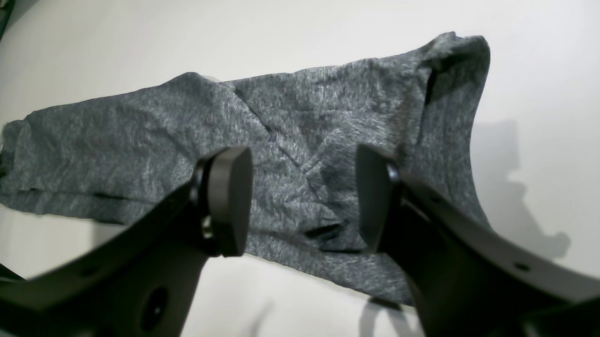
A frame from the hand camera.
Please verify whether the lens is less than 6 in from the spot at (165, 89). Nope
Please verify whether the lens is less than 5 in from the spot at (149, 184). Nope
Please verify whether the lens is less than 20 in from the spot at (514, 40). Yep
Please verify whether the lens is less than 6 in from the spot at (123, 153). Nope
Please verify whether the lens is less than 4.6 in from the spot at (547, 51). Nope
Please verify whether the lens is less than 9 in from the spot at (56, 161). Nope
